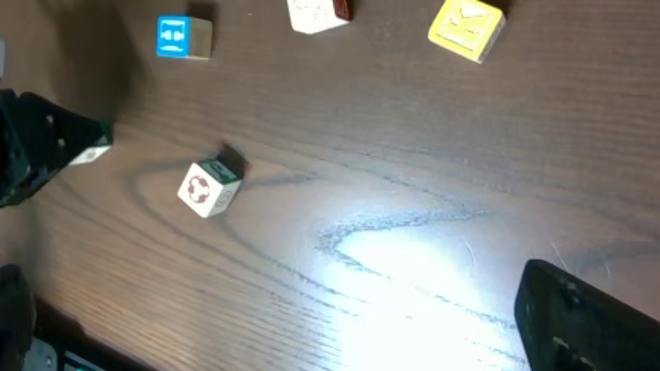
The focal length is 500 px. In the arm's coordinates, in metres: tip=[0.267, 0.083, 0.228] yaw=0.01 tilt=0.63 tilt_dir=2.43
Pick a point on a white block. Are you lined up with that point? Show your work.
White block: at (318, 3)
Where the gripper would land if lowered straight down: (453, 171)
Gap right in the picture ≈ -0.078 m
Gap up in the picture ≈ 0.104 m
Picture right, in the arm's axes = (cos(yaw), sin(yaw)) = (cos(0.01), sin(0.01)) = (1.000, 0.010)
Picture up, in the arm's axes = (-sin(yaw), cos(yaw)) = (-0.010, 1.000)
Move = gap right · picture right + gap up · picture up = -0.078 · (1.000, 0.010) + 0.104 · (-0.010, 1.000) = (-0.079, 0.103) m
New position = tip + move = (0.267, 0.083) + (-0.079, 0.103) = (0.188, 0.186) m
Length of the move = √((-0.079)² + 0.103²) = 0.130 m
Lined up (within 0.02 m)? 0.130 ≥ 0.02, so no
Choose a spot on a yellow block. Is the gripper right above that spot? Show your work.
Yellow block: at (468, 25)
Where the gripper would land if lowered straight down: (453, 171)
Gap right in the picture ≈ 0.011 m
Gap up in the picture ≈ 0.084 m
Picture right, in the arm's axes = (cos(yaw), sin(yaw)) = (cos(0.01), sin(0.01)) = (1.000, 0.010)
Picture up, in the arm's axes = (-sin(yaw), cos(yaw)) = (-0.010, 1.000)
Move = gap right · picture right + gap up · picture up = 0.011 · (1.000, 0.010) + 0.084 · (-0.010, 1.000) = (0.010, 0.084) m
New position = tip + move = (0.267, 0.083) + (0.010, 0.084) = (0.277, 0.167) m
Length of the move = √(0.010² + 0.084²) = 0.085 m
Lined up (within 0.02 m)? 0.085 ≥ 0.02, so no
